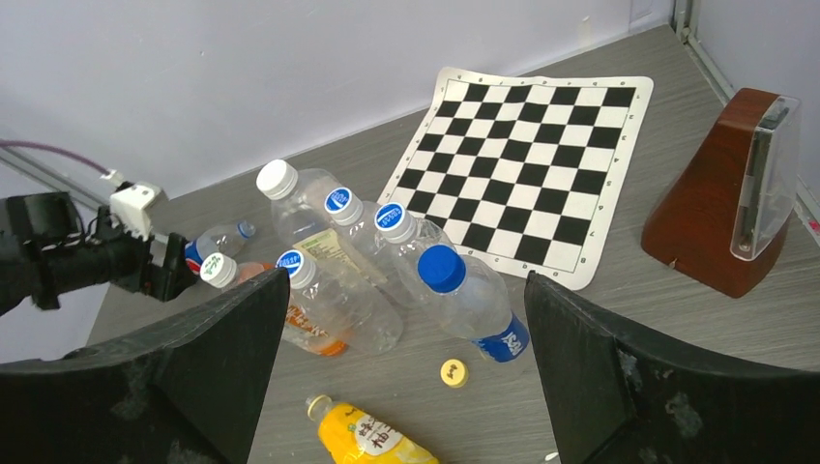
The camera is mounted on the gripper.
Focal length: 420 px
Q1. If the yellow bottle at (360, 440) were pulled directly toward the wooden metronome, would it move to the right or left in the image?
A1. Right.

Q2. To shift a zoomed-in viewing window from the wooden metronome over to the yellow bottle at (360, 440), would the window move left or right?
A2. Left.

